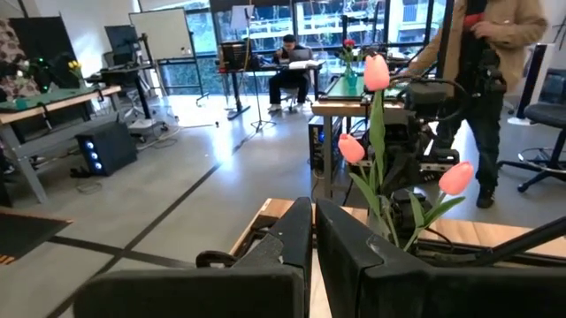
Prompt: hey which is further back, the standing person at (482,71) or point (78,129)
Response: point (78,129)

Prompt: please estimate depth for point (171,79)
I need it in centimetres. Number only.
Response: 549

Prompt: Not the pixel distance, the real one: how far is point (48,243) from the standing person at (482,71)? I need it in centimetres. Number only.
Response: 310

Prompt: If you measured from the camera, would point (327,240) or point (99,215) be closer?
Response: point (327,240)

